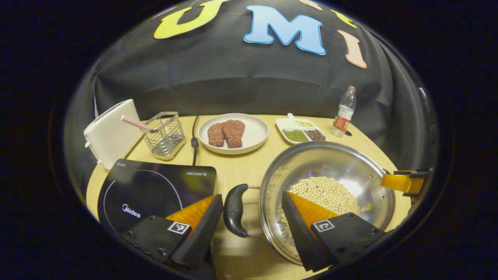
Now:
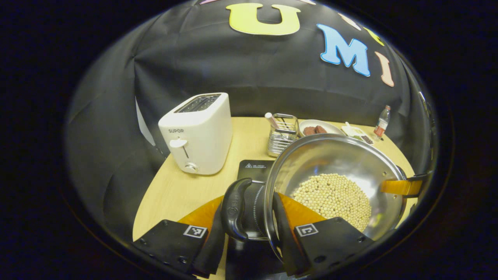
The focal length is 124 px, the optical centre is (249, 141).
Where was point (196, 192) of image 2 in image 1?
hidden
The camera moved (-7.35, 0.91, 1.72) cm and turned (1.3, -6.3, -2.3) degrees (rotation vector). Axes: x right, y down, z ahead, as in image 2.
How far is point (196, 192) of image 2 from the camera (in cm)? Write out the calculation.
In image 1: hidden, so can't triangulate
Depth by eye ≈ 24.5 cm
